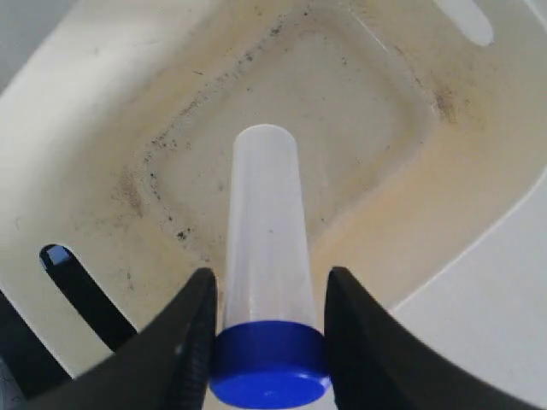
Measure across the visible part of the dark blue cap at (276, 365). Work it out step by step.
Physical span ~ 2.9 cm
Endpoints: (213, 365), (326, 365)
Span in the image = 326 - 213 = 113 px
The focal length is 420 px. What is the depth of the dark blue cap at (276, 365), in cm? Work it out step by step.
Depth = focal length * physical span / span in the image = 420 * 2.9 / 113 = 10.8 cm
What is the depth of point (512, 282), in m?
0.29
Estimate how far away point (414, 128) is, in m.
0.29
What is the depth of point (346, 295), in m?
0.10
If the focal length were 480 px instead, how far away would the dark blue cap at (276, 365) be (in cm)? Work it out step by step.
Depth = focal length * physical span / span in the image = 480 * 2.9 / 113 = 12.3 cm
